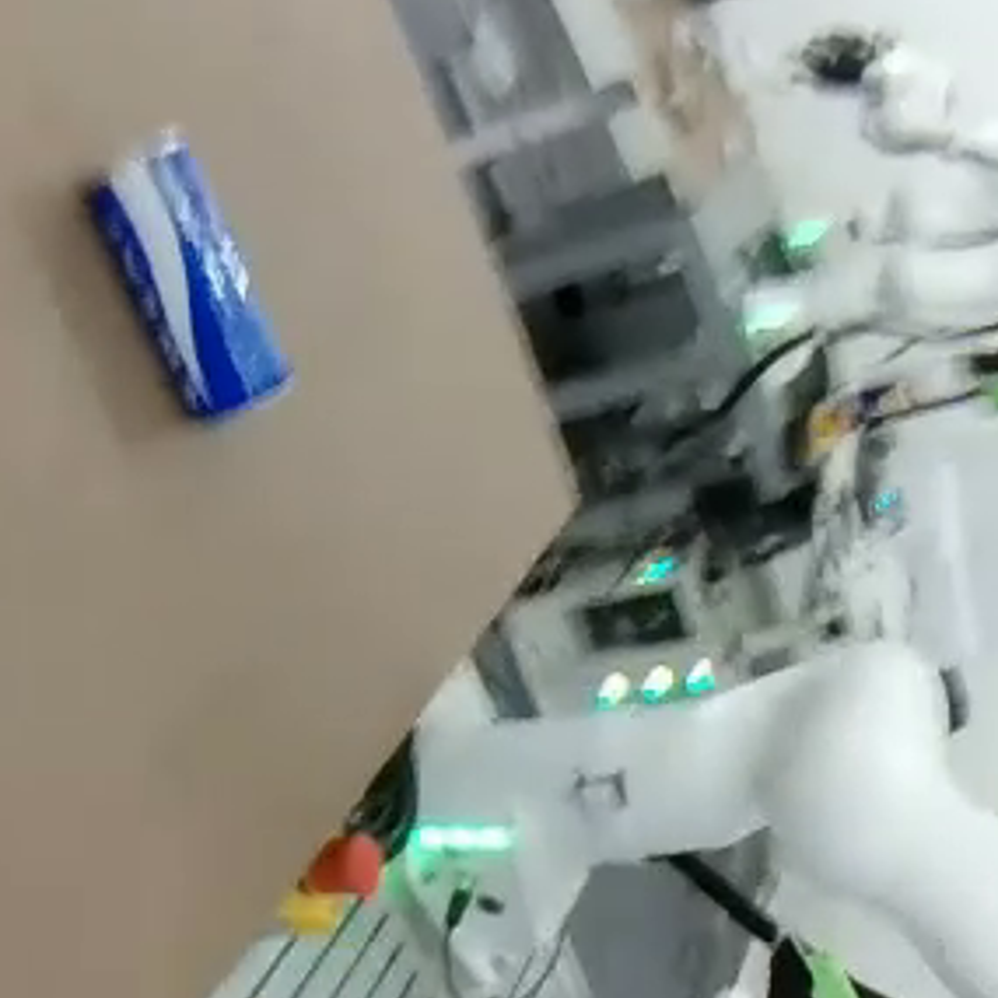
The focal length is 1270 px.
Looking at the picture, what's the actual width of the can?
A: 0.5 in
B: 4.6 in
C: 1.0 in
D: 2.1 in
D: 2.1 in

distance from camera to the can?
A: 47.1 in
B: 22.0 in
C: 100.9 in
D: 216.1 in
B: 22.0 in

